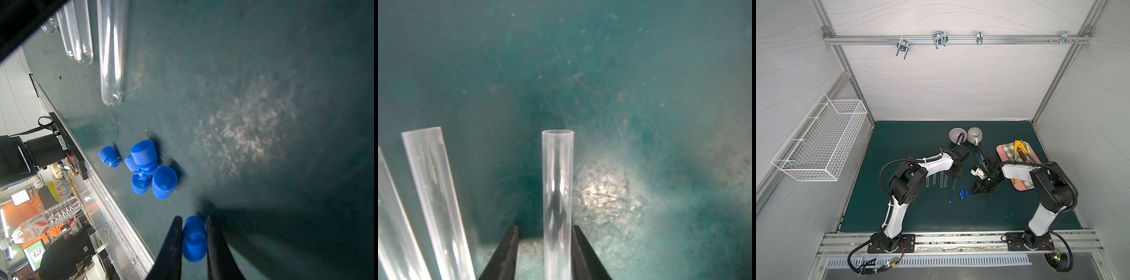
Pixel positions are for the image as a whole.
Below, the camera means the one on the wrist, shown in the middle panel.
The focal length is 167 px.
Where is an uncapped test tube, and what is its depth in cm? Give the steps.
Pixel: (557, 180)
Opposite edges: (542, 213), (572, 213)
Apparent size = 572 - 542 = 30 px
Actual size ≈ 1.6 cm
Distance = focal length × actual size / apparent size = 167 × 1.6 / 30 = 8.9 cm
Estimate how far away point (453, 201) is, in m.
0.09
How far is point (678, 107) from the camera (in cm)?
8.4
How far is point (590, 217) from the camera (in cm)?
9.4
